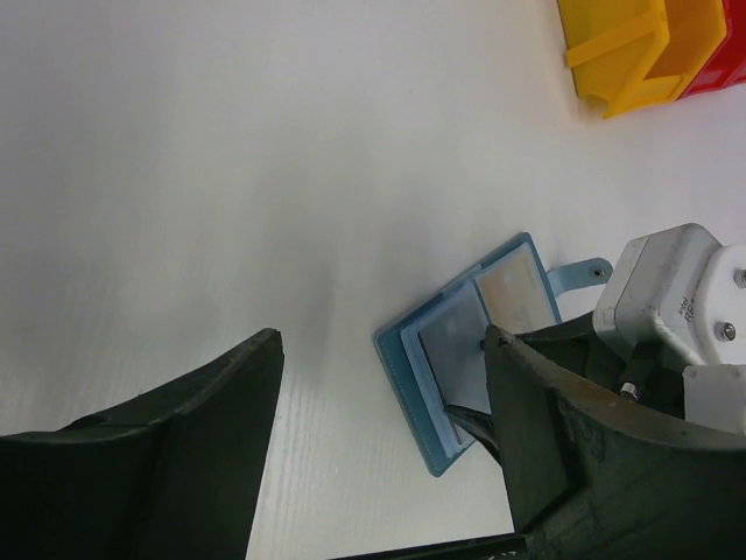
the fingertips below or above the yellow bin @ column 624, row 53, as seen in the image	Below
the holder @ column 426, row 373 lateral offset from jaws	Right: 0.03 m
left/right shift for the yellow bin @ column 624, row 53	Right: 0.18 m
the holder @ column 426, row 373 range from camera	0.28 m
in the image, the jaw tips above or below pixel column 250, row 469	Above
